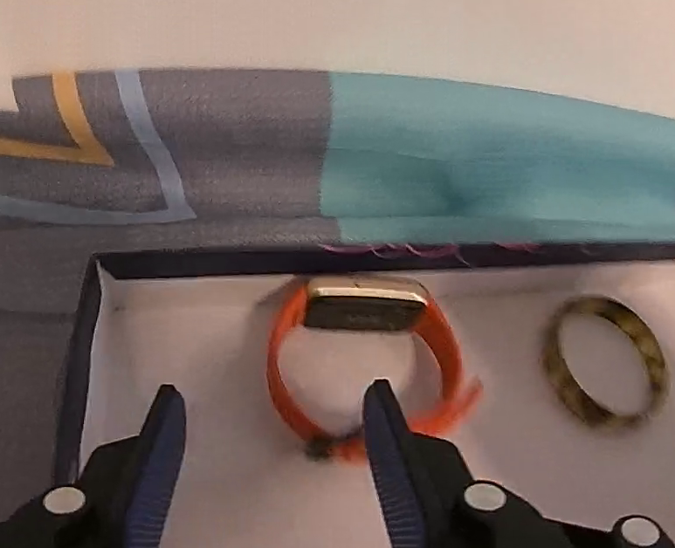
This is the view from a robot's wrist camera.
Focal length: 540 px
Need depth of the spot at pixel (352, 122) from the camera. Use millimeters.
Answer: 235 millimeters
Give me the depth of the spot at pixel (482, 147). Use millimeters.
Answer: 256 millimeters
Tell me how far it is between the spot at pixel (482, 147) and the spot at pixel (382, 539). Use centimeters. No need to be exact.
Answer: 19 centimeters
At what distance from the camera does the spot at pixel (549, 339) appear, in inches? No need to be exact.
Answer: 8 inches
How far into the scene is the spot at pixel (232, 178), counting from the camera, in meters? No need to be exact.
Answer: 0.25 meters
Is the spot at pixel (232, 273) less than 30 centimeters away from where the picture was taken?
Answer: Yes
